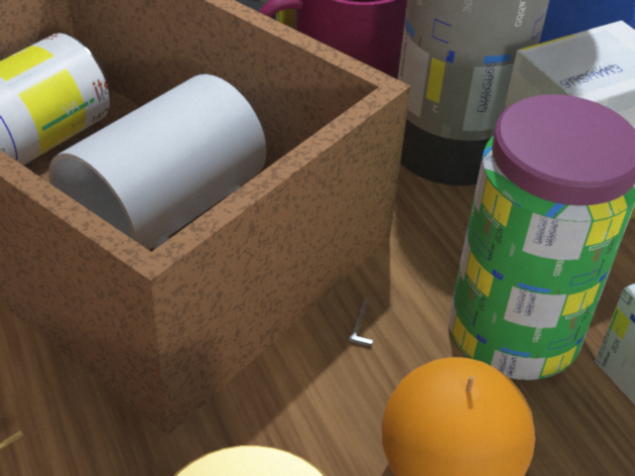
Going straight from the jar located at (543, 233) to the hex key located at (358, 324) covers 14 centimetres.
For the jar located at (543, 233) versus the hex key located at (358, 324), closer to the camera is the jar.
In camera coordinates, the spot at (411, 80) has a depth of 63 centimetres.
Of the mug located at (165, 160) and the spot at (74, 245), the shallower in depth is the spot at (74, 245).
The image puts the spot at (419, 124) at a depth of 64 centimetres.
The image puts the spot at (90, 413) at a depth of 51 centimetres.
